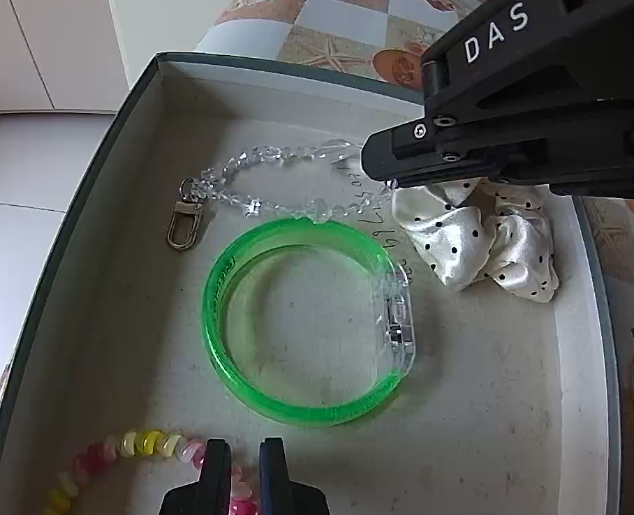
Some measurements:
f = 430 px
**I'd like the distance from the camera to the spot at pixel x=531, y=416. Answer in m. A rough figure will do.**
About 0.16 m from the camera.

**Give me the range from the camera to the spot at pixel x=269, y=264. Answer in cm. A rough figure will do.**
Its depth is about 17 cm.

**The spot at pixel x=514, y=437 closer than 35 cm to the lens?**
yes

